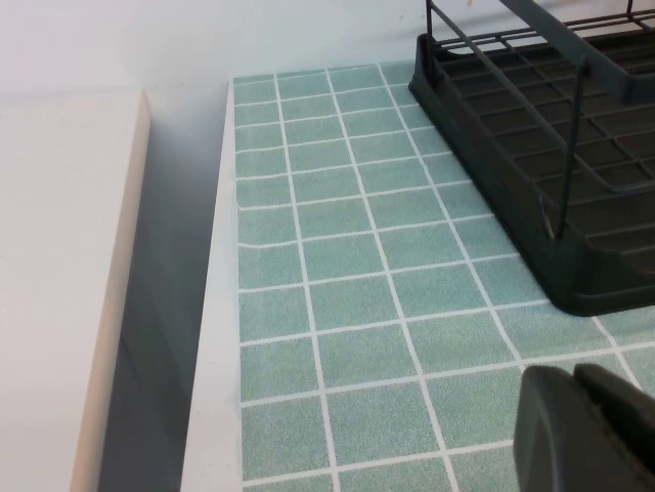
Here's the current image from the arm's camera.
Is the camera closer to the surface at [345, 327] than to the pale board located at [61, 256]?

yep

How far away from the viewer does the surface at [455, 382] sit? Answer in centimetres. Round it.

33

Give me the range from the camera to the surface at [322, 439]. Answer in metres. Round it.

0.30

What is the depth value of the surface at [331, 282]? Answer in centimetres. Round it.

39

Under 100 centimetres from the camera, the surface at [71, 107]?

yep

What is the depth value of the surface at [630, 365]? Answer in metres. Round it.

0.33

